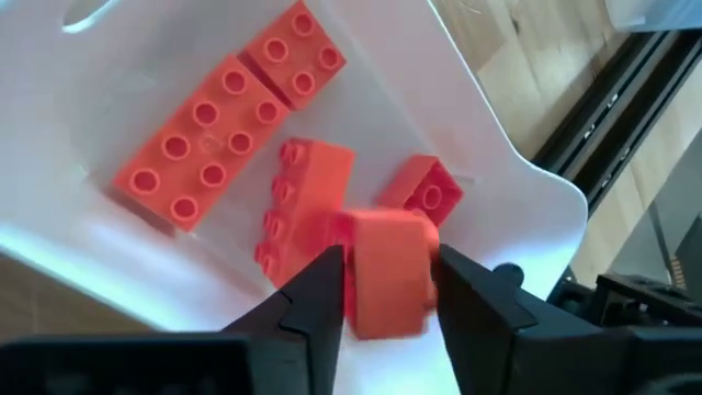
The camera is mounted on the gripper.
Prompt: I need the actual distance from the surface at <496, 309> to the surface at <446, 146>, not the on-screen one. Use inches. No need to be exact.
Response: About 6 inches.

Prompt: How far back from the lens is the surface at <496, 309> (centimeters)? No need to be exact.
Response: Roughly 7 centimeters.

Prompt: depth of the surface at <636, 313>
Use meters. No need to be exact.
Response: The camera is 0.15 meters from the surface at <636, 313>.

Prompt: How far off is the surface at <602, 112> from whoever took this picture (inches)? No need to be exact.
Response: 11 inches, roughly.

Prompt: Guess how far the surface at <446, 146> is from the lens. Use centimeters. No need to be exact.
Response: I'd say 21 centimeters.

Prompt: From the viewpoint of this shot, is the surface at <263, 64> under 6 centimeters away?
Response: No.

